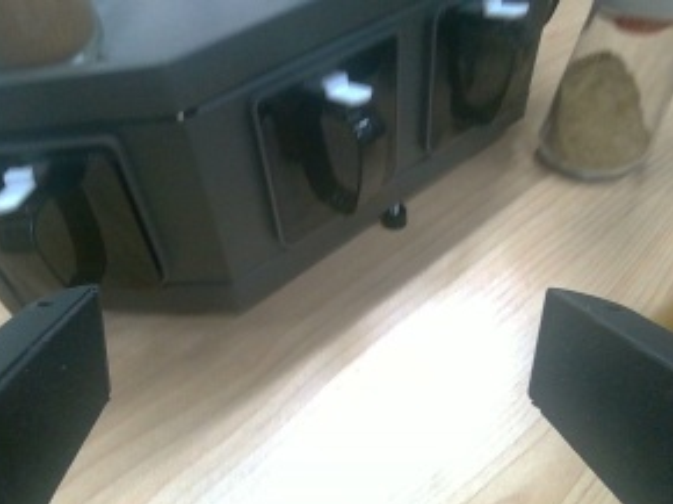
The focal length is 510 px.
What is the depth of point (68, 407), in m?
0.081
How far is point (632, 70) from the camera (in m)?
0.259
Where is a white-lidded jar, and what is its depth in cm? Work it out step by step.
Location: (625, 66)
Opposite edges: (572, 59), (668, 100)
Size in pixels = √((668 − 572)² + (100 − 59)²) = 104 px
True size ≈ 5.4 cm
Depth = focal length × true size / size in pixels = 510 × 5.4 / 104 = 26.5 cm
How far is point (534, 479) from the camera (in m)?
0.191
